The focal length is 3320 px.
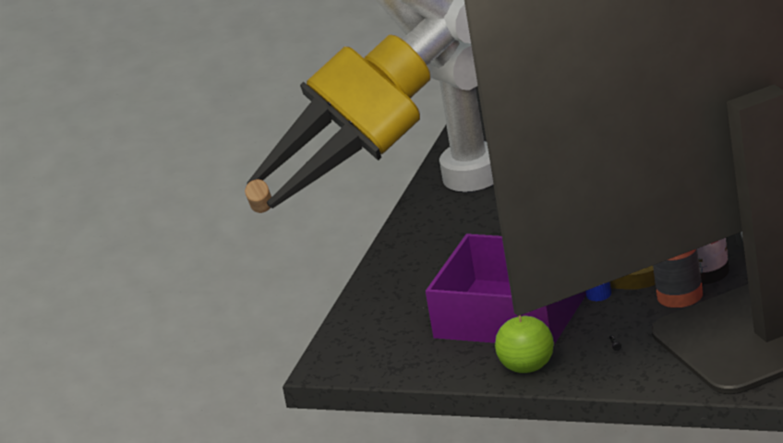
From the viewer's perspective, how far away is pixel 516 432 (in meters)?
5.051

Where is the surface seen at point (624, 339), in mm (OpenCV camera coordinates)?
(244, 123, 3468)

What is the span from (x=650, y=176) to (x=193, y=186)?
269.7 cm

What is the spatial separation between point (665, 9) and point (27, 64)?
3399mm

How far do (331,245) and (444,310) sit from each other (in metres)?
2.151

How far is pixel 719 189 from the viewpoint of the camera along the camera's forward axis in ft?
10.932

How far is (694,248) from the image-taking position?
334.8 cm

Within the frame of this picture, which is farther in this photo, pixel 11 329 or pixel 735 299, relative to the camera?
pixel 11 329

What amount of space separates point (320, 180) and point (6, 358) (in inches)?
27.64

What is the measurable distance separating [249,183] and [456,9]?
0.976ft

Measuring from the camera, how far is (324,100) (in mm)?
3640

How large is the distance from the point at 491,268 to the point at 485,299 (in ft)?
0.421

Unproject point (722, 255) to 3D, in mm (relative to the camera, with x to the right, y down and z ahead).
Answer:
(352, 36, 3533)

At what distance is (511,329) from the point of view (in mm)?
3417

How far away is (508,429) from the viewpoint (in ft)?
16.606

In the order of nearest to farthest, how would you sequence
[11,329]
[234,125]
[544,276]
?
1. [544,276]
2. [11,329]
3. [234,125]

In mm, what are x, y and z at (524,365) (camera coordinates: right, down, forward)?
(137, 148, 3414)

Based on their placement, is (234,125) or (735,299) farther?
(234,125)

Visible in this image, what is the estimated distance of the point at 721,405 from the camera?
3330mm

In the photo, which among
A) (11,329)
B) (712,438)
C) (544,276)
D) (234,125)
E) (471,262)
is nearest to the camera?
(544,276)

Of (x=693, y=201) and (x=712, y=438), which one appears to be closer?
(x=693, y=201)

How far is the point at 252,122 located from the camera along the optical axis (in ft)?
20.022

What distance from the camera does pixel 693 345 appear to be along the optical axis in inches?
134.51
